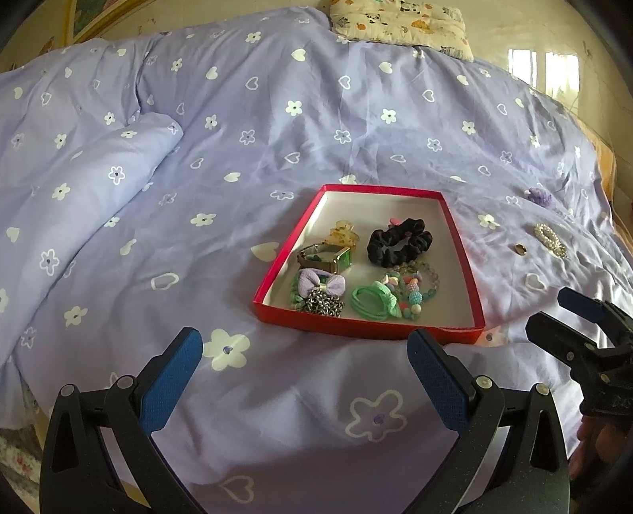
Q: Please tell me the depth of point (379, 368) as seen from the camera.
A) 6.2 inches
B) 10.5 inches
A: A) 6.2 inches
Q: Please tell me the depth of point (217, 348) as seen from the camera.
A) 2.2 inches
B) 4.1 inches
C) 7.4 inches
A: C) 7.4 inches
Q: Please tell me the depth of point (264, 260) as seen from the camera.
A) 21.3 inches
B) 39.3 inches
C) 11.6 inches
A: C) 11.6 inches
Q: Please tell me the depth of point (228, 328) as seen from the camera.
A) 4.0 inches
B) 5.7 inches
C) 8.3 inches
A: C) 8.3 inches
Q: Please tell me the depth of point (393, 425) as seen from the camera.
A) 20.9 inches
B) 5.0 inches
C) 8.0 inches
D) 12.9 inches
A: B) 5.0 inches
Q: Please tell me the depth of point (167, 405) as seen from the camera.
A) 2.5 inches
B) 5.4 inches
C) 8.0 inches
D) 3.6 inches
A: A) 2.5 inches
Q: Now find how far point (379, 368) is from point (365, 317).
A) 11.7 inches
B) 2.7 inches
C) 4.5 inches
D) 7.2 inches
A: B) 2.7 inches
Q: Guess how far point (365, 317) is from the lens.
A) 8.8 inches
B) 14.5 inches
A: A) 8.8 inches
